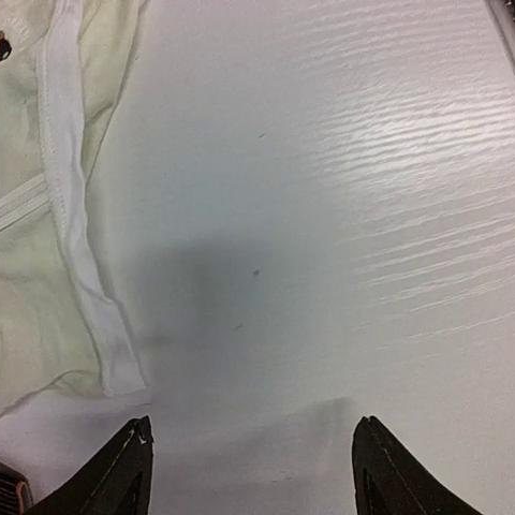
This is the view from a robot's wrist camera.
Q1. Find the offset of the underwear at pixel (21, 77) from the fingertip point, expressed in the gripper frame. A rough figure will do. Reply in plain English.
A1. 98 mm left, 102 mm up and 79 mm forward, relative to the hand.

